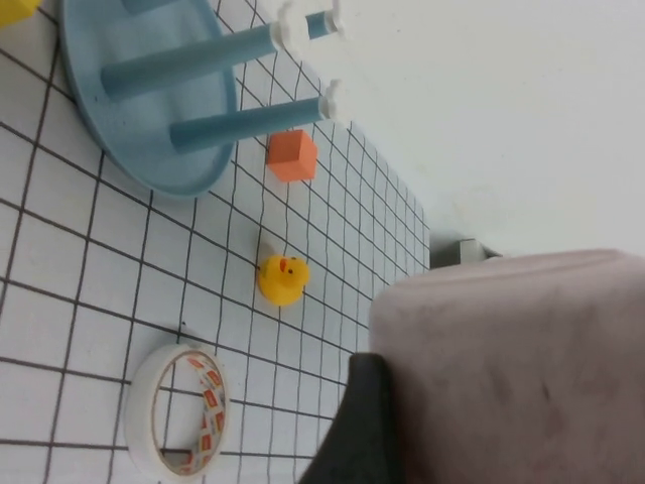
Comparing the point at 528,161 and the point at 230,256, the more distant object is the point at 528,161.
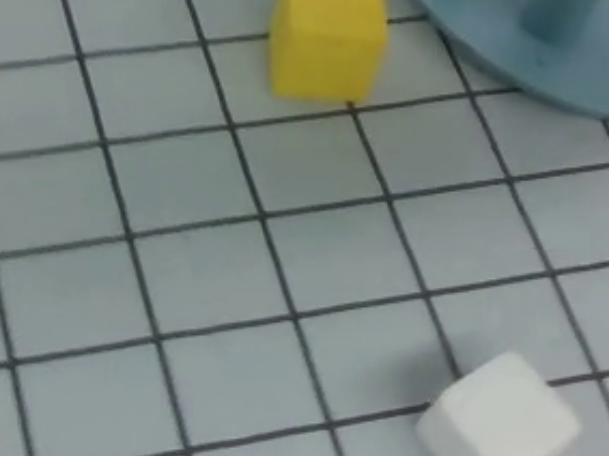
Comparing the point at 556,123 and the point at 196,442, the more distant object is the point at 556,123.
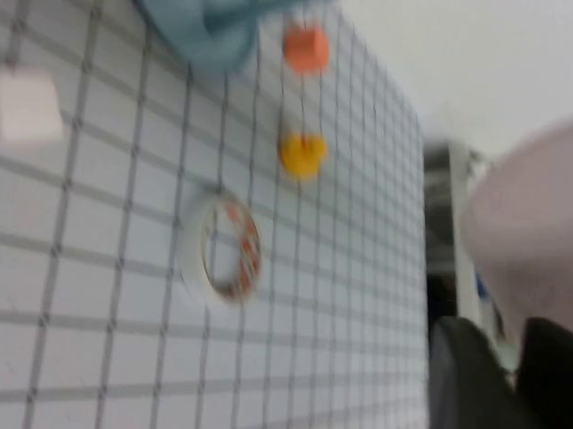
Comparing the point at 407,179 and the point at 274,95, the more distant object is the point at 407,179.
